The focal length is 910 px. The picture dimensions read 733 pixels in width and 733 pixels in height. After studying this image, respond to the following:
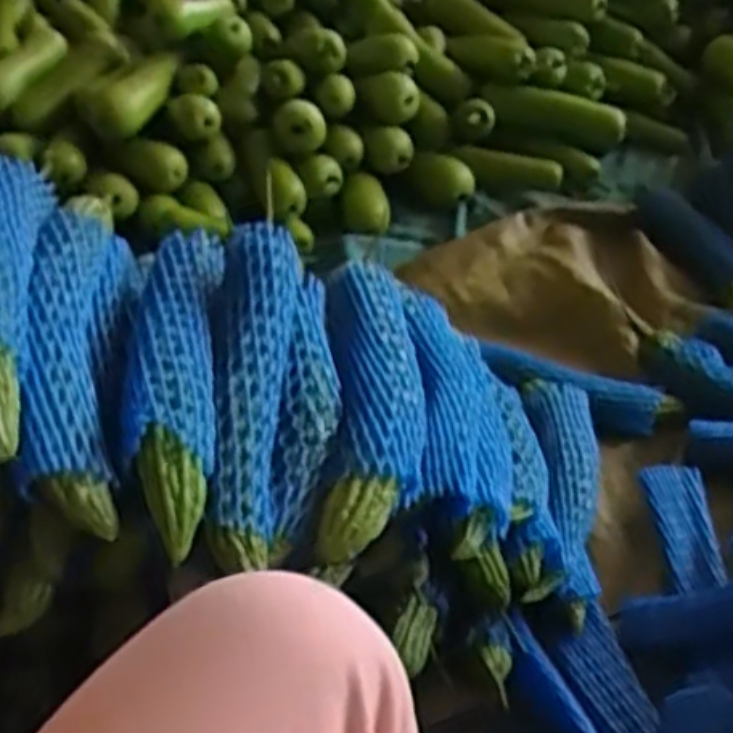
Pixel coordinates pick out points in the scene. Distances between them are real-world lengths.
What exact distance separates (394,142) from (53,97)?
0.504 metres

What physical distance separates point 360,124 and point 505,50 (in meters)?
0.272

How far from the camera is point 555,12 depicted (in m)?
1.484

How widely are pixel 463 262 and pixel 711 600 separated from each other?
0.595m

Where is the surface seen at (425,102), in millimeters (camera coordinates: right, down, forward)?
(88, -395, 1360)

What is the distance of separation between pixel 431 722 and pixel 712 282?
2.326 feet

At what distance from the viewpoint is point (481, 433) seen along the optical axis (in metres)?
0.729

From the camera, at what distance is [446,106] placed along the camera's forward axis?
1.439 metres

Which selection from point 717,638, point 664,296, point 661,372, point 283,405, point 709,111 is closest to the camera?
point 283,405

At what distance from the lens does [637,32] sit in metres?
1.502

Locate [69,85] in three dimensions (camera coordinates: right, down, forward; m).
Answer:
(-0.441, -0.417, 1.366)

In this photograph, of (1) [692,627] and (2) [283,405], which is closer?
(2) [283,405]

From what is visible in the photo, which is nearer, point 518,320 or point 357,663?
point 357,663

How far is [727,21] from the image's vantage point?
59.62 inches

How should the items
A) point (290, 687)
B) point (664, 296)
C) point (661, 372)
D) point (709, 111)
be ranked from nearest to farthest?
point (290, 687)
point (661, 372)
point (664, 296)
point (709, 111)

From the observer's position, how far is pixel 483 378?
81.5cm

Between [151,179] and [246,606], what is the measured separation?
100.5 centimetres

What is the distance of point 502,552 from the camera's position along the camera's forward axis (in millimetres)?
754

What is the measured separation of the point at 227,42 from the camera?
133.4 cm

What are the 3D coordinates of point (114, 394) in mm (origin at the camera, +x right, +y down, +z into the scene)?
(-162, 18, 592)

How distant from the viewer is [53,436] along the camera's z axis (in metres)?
0.534

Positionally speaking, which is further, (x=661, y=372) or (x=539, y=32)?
(x=539, y=32)

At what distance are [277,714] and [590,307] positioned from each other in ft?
2.758
